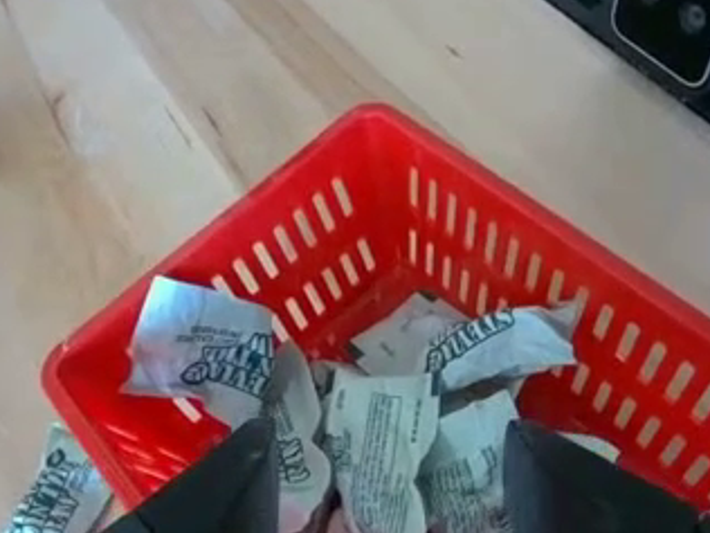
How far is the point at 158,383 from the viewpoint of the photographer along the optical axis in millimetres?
185

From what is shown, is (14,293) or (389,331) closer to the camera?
(389,331)

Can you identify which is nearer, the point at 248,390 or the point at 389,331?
the point at 248,390

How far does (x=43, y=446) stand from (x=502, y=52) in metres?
0.213

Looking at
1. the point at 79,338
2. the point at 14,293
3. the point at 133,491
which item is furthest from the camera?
the point at 14,293

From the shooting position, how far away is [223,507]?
73mm

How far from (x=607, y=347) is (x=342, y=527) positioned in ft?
0.248

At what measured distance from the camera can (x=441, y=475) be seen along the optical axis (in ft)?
0.568

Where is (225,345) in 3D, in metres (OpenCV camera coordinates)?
(-0.034, 0.021, 0.187)

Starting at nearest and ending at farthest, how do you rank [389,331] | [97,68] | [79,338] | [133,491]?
1. [133,491]
2. [79,338]
3. [389,331]
4. [97,68]

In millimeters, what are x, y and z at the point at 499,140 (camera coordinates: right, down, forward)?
(50, -43, 258)

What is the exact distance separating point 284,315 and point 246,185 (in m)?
0.073

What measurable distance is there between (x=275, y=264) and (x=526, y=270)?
0.067 m

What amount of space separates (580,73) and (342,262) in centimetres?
12.0

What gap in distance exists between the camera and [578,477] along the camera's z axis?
8.3 centimetres

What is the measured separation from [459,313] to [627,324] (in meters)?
0.062

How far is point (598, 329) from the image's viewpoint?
0.173 metres

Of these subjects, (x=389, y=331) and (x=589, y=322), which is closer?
(x=589, y=322)

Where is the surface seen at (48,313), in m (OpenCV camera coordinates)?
(-0.107, 0.017, 0.249)

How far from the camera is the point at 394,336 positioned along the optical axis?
0.698 feet

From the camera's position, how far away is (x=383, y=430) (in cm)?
17.9

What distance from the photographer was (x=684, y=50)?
0.236 m

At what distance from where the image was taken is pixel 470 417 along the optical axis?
0.176 m
